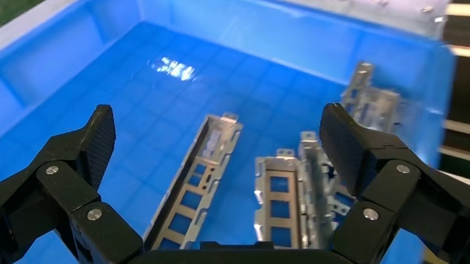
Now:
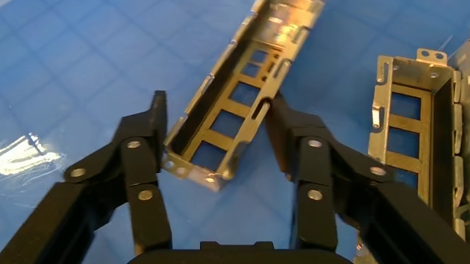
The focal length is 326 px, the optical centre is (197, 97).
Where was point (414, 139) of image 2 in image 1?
[286, 206]
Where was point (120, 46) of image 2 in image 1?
hidden
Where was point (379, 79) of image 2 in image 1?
[257, 173]
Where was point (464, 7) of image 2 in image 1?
[309, 108]
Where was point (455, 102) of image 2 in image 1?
[299, 181]
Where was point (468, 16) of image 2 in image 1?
[311, 114]
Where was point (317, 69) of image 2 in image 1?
[225, 167]
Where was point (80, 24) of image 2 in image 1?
hidden
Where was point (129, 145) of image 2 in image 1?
on the gripper
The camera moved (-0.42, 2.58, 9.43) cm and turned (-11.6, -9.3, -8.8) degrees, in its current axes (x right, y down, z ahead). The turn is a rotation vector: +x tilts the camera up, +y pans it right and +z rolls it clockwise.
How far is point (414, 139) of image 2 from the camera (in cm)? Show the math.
Match in image 1: (286, 206)
Lens distortion: small
With the camera's turn undone = (286, 206) rotated by (11.6, 9.3, 8.8) degrees = (326, 157)
Shift in x = 326 − 414 = -88 px
Pixels from centre = 326 − 197 = 129 px
Depth = (focal length × move right − pixels from centre × move ahead) / shift = (326 × (-0.42) − 129 × 9.43) / (-88) = (-136.92 − 1216.47) / (-88) = -1353.39 / (-88) = 15.4 cm
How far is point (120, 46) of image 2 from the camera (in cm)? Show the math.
Match in image 1: hidden, so can't triangulate
Estimated depth ≈ 21.4 cm
